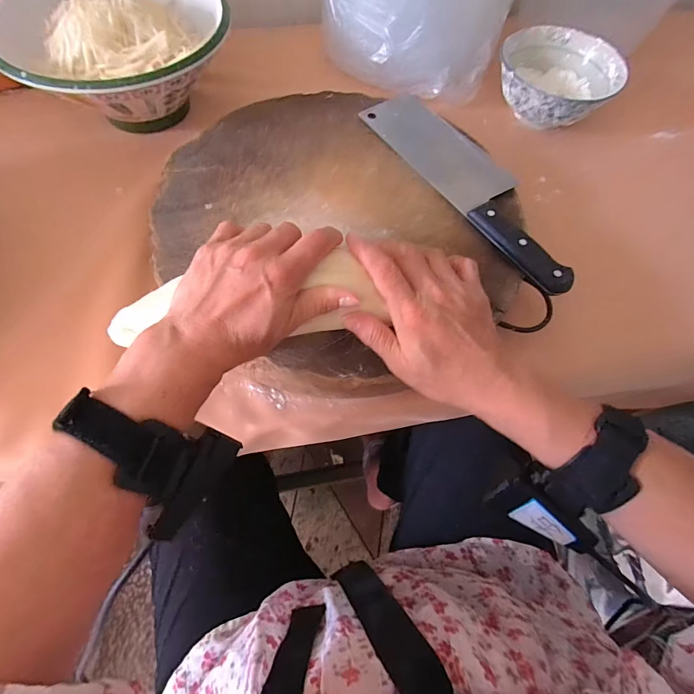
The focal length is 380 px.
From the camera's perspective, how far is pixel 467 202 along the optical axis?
379mm

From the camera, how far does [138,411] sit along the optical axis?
0.680 ft

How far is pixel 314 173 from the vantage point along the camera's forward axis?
399mm

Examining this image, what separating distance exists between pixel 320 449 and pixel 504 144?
774mm

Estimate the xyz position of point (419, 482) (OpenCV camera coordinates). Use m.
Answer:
(0.089, 0.165, 0.468)

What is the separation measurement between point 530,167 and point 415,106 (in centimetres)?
15.9

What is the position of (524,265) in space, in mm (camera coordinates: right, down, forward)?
(159, -73, 343)

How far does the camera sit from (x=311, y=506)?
0.95 metres

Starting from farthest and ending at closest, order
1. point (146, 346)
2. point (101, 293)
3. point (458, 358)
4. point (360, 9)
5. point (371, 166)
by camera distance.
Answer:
point (360, 9), point (371, 166), point (101, 293), point (458, 358), point (146, 346)

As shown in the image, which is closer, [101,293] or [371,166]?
[101,293]

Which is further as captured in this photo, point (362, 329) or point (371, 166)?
point (371, 166)

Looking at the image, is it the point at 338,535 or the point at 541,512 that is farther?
the point at 338,535

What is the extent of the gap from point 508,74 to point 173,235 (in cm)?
43.1

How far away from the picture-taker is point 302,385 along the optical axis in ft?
1.03

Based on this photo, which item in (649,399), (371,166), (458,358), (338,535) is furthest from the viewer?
(338,535)

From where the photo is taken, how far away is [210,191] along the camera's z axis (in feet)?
1.24

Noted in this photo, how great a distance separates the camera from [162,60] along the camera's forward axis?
38.5 cm

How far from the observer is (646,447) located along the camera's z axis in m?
0.23

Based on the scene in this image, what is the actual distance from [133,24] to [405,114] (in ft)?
0.95

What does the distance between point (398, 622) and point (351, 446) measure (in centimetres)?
74.8

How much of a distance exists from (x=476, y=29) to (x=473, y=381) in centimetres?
47.0

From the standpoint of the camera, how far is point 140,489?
0.20 m

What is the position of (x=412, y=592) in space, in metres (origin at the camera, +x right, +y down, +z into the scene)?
(0.052, 0.196, 0.305)
